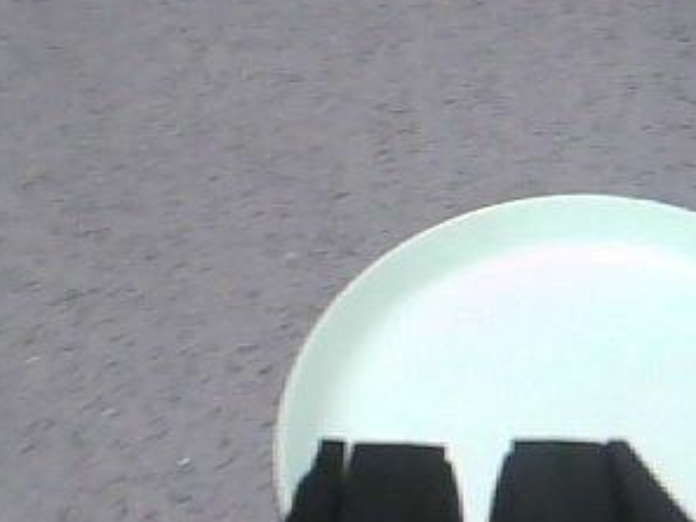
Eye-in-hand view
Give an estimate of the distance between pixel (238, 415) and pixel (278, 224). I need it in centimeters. 8.4
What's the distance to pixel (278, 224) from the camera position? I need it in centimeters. 43.4
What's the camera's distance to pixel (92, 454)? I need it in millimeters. 378
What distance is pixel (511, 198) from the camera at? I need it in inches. 16.8
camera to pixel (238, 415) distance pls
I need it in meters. 0.380
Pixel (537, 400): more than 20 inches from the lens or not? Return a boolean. False
